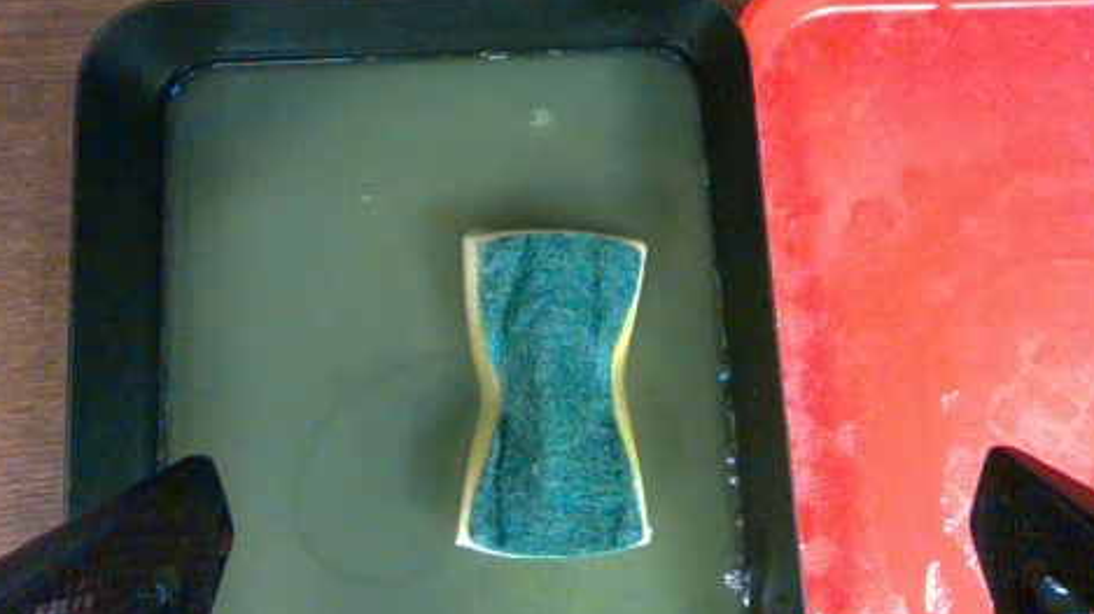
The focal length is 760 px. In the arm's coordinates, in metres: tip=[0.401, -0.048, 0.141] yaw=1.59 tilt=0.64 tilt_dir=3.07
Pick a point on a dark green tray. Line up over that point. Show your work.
Dark green tray: pixel (115, 271)
Where the gripper would land: (571, 421)
Error right in the picture ≈ -0.129 m
Error up in the picture ≈ 0.039 m
Picture right, in the arm's axes = (cos(yaw), sin(yaw)) = (cos(1.59), sin(1.59)) = (-0.019, 1.000)
Picture up, in the arm's axes = (-sin(yaw), cos(yaw)) = (-1.000, -0.019)
Move = error right · picture right + error up · picture up = -0.129 · (-0.019, 1.000) + 0.039 · (-1.000, -0.019) = (-0.037, -0.130) m
Target = tip + move = (0.401, -0.048) + (-0.037, -0.130) = (0.364, -0.178) m
Length of the move = √((-0.037)² + (-0.130)²) = 0.135 m
Lined up to begin with (within 0.02 m)? 0.135 ≥ 0.02, so no
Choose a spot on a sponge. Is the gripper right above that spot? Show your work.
Sponge: pixel (553, 386)
Where the gripper would land: (571, 421)
Error right in the picture ≈ -0.006 m
Error up in the picture ≈ 0.010 m
Picture right, in the arm's axes = (cos(yaw), sin(yaw)) = (cos(1.59), sin(1.59)) = (-0.019, 1.000)
Picture up, in the arm's axes = (-sin(yaw), cos(yaw)) = (-1.000, -0.019)
Move = error right · picture right + error up · picture up = -0.006 · (-0.019, 1.000) + 0.010 · (-1.000, -0.019) = (-0.010, -0.006) m
Target = tip + move = (0.401, -0.048) + (-0.010, -0.006) = (0.391, -0.054) m
Length of the move = √((-0.010)² + (-0.006)²) = 0.012 m
Lined up (within 0.02 m)? 0.012 < 0.02, so yes
